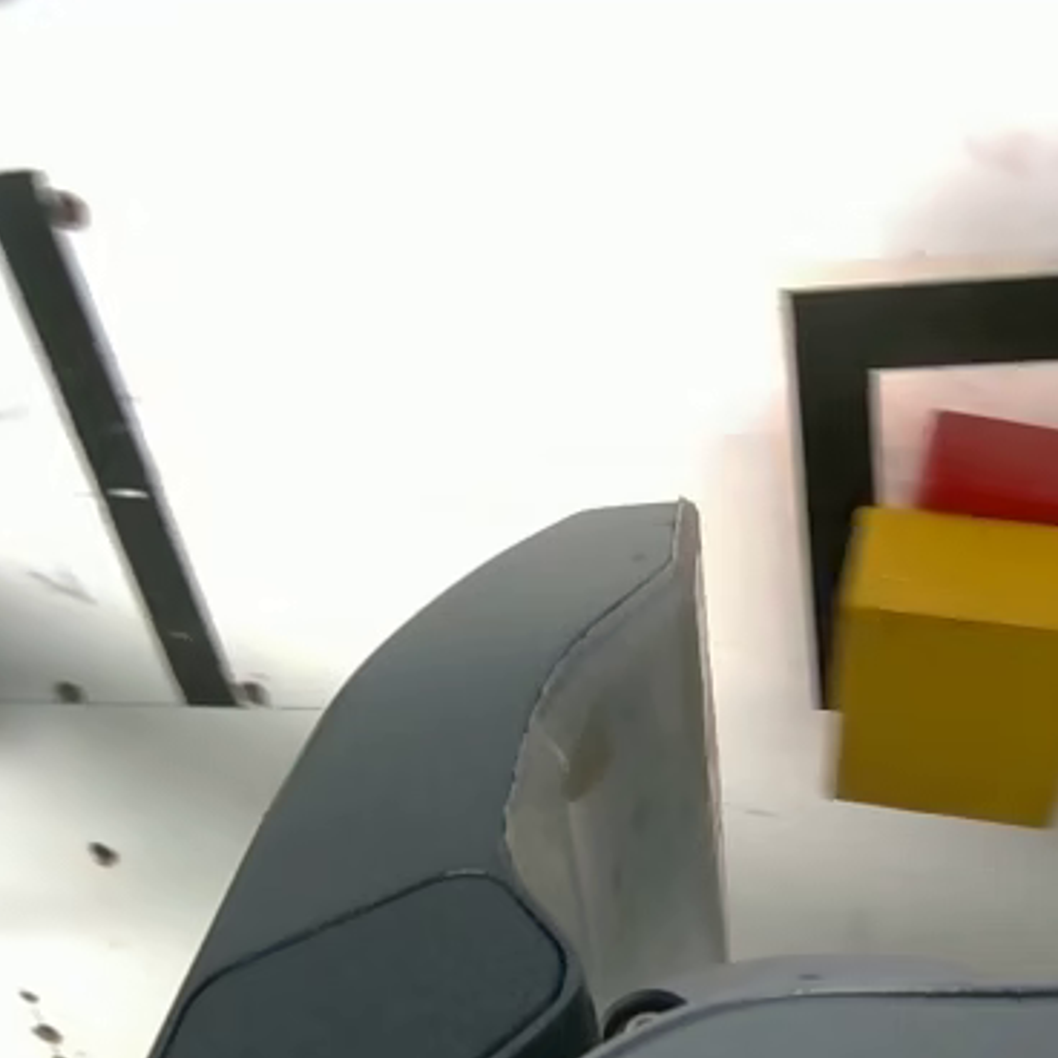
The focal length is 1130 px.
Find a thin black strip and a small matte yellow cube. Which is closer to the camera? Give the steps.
Thin black strip: at (53, 300), depth ~ 27.4 cm
Small matte yellow cube: at (967, 616), depth ~ 17.9 cm
Compare the depths: 17.9 < 27.4
Answer: small matte yellow cube
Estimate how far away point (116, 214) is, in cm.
25.9
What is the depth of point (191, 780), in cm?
34.9
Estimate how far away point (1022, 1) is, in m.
0.20
